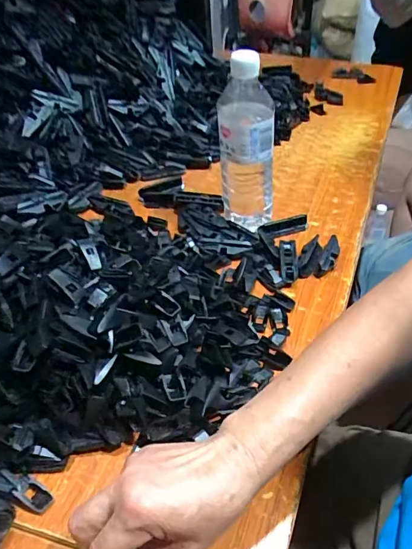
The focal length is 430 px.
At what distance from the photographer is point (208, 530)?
10.01 inches

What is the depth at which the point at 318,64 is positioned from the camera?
1.128 meters

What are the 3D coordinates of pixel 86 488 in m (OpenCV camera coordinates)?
(-0.102, 0.185, 0.359)

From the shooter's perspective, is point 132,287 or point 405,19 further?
point 405,19

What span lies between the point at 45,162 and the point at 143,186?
147 mm

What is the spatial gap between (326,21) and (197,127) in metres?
1.990

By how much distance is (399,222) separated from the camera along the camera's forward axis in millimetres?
1130

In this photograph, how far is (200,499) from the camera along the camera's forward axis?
0.256 m

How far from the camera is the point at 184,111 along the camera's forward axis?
863mm

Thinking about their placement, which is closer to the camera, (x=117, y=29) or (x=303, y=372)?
(x=303, y=372)

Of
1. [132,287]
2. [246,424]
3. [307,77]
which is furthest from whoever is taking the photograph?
[307,77]

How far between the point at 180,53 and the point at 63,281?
0.704 m

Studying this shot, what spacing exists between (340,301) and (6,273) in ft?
1.167

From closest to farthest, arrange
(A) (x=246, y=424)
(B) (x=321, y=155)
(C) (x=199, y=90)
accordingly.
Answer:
(A) (x=246, y=424)
(B) (x=321, y=155)
(C) (x=199, y=90)

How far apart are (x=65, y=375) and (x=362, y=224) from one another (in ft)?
1.500

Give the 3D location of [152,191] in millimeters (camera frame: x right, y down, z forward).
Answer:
(-80, -123, 722)

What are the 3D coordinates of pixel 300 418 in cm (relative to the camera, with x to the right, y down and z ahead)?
(6.7, 10.2, 28.5)

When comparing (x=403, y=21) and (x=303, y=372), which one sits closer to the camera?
(x=303, y=372)

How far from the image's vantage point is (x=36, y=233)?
548 mm

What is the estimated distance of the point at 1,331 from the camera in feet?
1.268

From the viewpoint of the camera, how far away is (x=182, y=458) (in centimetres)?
28.0

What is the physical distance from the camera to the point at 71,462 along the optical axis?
1.234 feet

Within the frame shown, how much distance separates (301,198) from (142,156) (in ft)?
0.931
